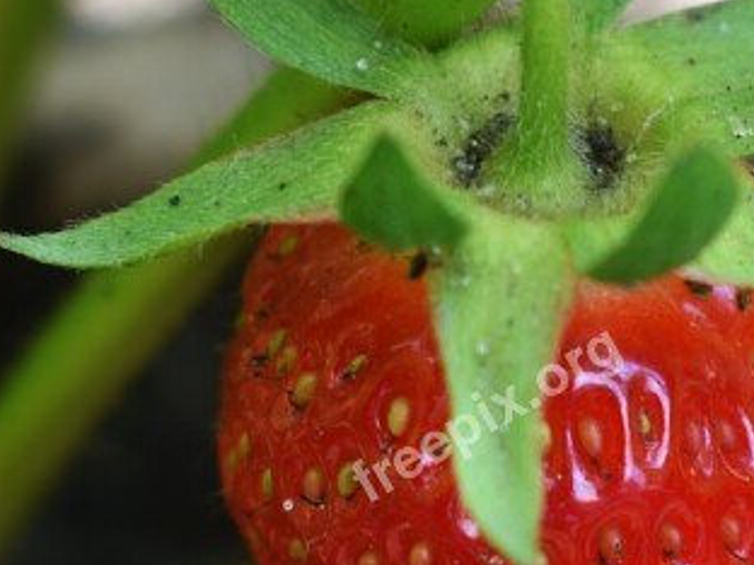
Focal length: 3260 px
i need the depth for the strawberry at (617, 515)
13.3 cm
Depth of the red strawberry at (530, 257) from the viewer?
12.9 cm
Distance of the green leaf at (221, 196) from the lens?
12.9 cm
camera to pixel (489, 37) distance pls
13.6 cm
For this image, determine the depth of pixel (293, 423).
13.6 cm
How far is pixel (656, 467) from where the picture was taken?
13.4 cm
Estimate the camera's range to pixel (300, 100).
13.8 cm
